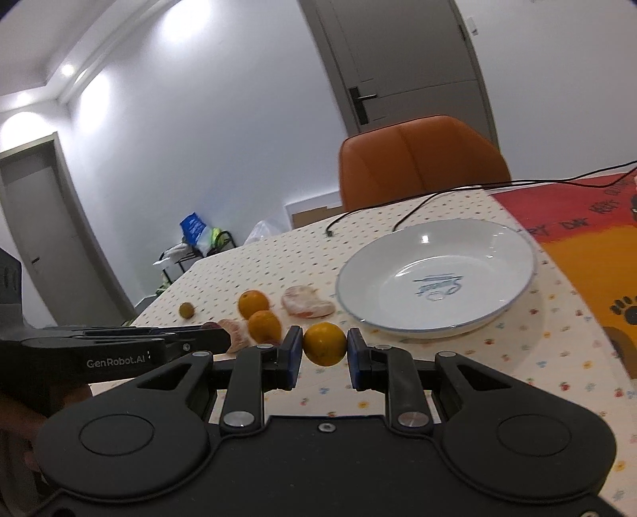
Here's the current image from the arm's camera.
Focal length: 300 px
closer one (the spot at (270, 180), the spot at (389, 166)) - the spot at (389, 166)
depth at the spot at (502, 351) - 0.20 m
Euclidean distance the spot at (461, 53) to the spot at (292, 14) - 1.02 m
the spot at (297, 144)/the spot at (291, 358) farther from lens - the spot at (297, 144)
the spot at (292, 14) depth value - 1.31 m
